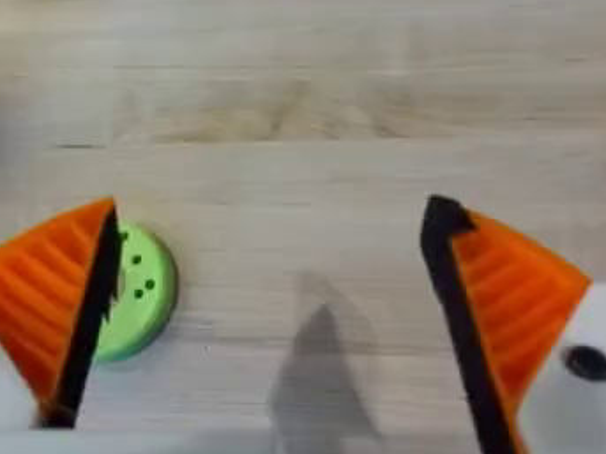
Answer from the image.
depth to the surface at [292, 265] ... 15.8 inches.
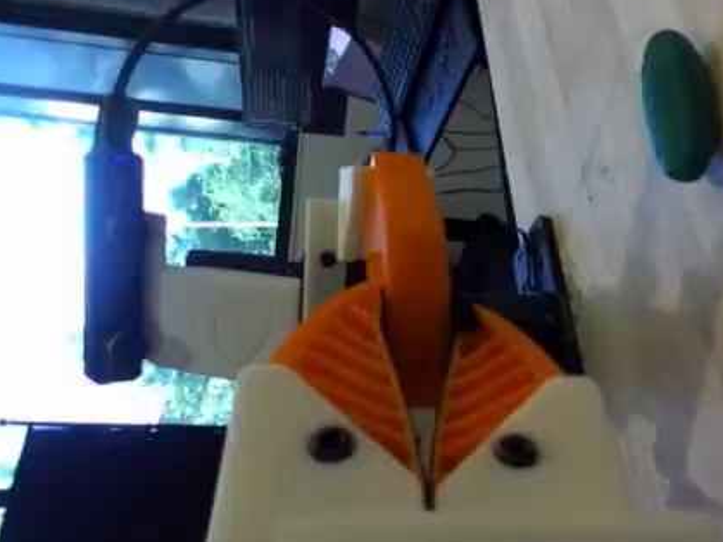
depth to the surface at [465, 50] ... 35.8 inches.
